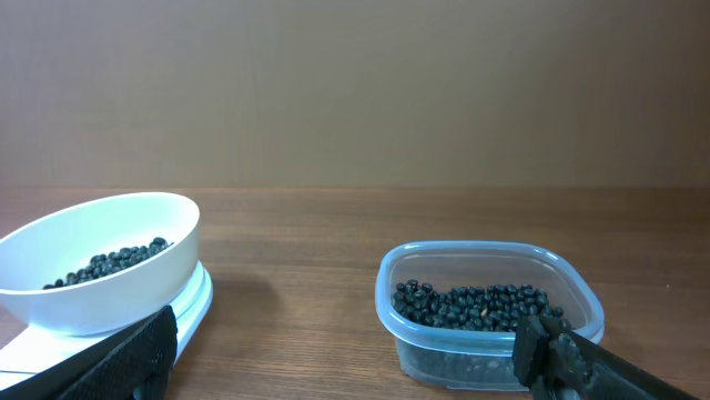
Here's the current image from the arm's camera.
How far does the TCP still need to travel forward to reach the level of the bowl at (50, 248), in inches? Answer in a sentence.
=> The forward distance from the fingertips along the gripper's axis to the bowl at (50, 248) is 8.7 inches.
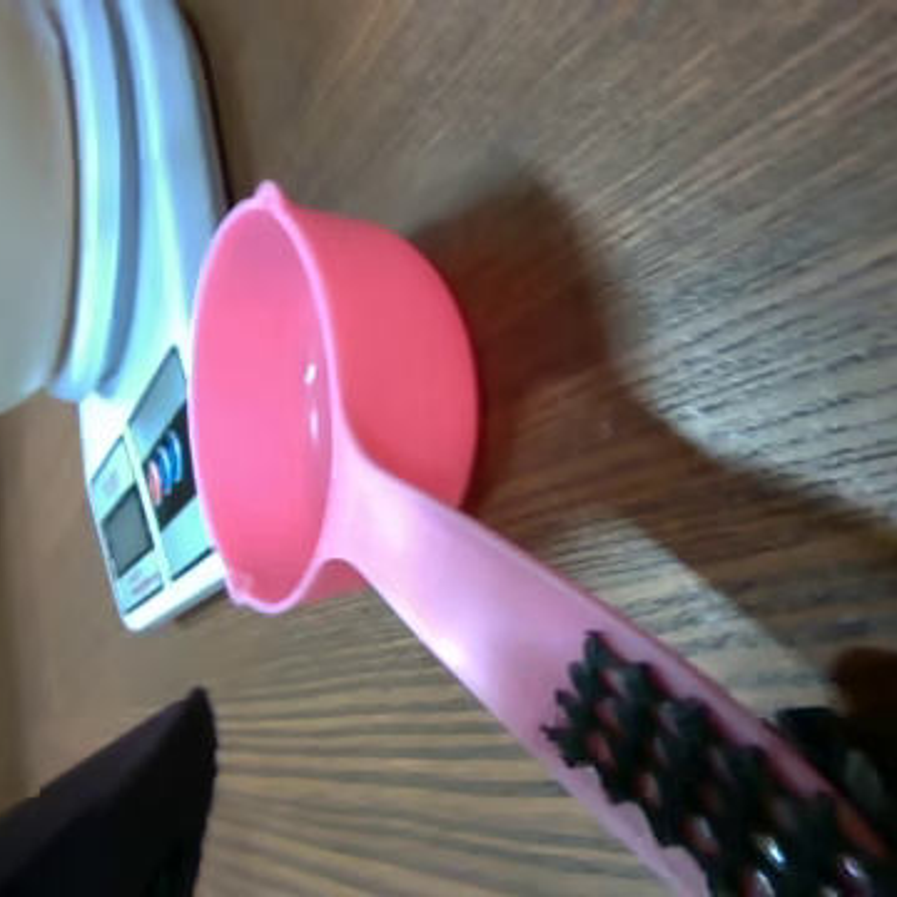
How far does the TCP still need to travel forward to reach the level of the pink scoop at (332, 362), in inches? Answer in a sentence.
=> The forward distance from the fingertips along the gripper's axis to the pink scoop at (332, 362) is 1.6 inches.
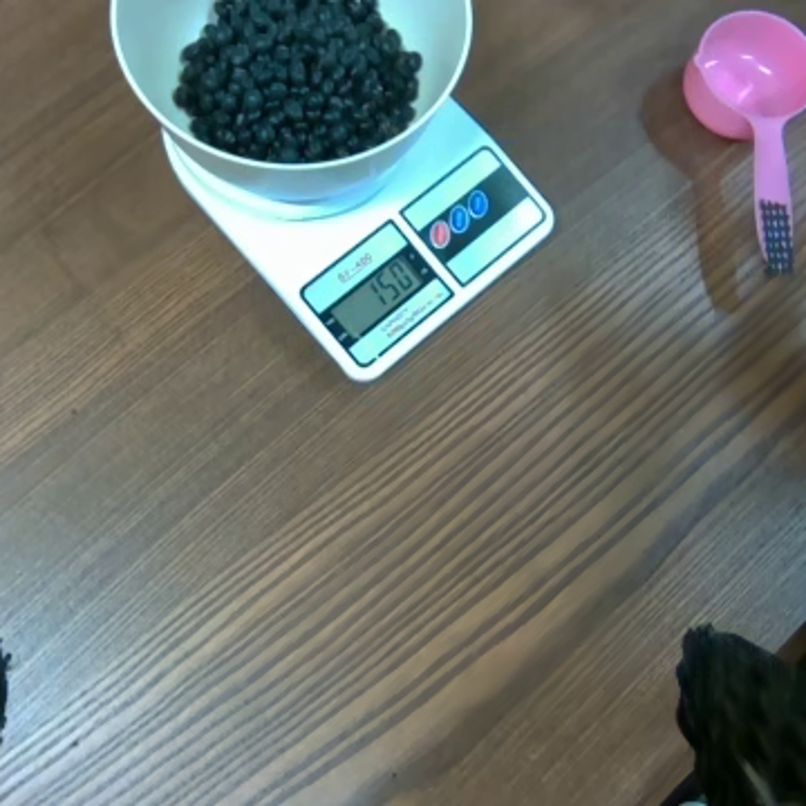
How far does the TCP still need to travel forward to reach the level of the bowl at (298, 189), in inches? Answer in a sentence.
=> The forward distance from the fingertips along the gripper's axis to the bowl at (298, 189) is 11.3 inches.
